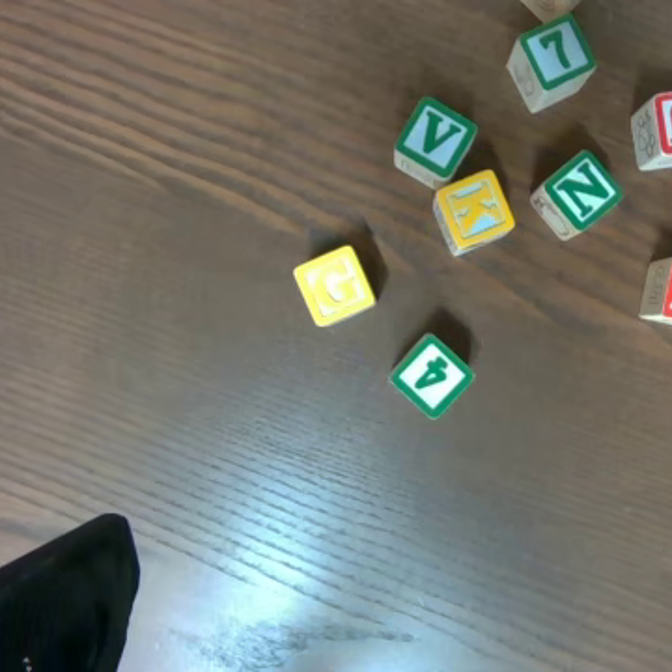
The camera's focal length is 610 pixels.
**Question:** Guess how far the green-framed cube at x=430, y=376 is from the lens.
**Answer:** 28.8 cm.

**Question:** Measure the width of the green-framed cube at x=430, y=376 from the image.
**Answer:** 3.1 cm.

